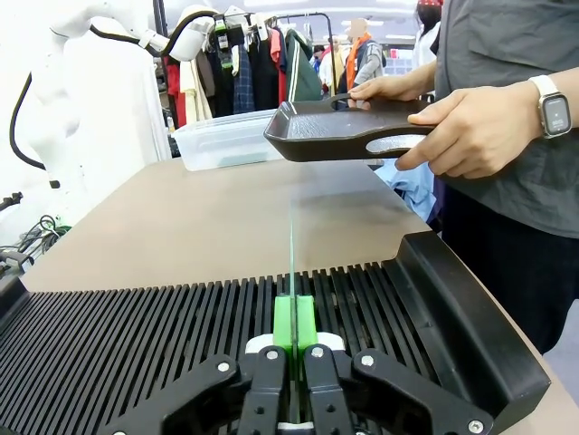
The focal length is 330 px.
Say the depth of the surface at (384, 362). 108 millimeters
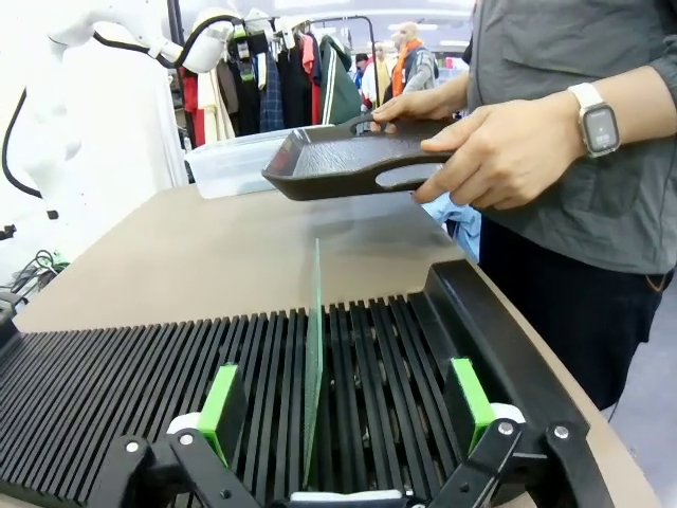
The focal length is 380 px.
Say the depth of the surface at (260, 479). 163 millimeters
